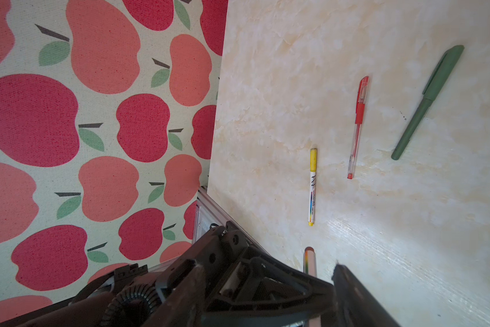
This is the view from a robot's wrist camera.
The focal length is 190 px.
Operator: How far must I translate sideways so my jaws align with the yellow-ended white pen near 313,151? Give it in cm. A rough figure will do.
Robot: right: 8
Operator: How far must I translate sideways so my jaws align with the dark green pen near 444,68? Give it in cm. A rough figure will do.
Robot: right: 21
Operator: How far must I translate sideways so my jaws align with the red pen near 361,98? Give it in cm. A rough figure will do.
Robot: right: 14
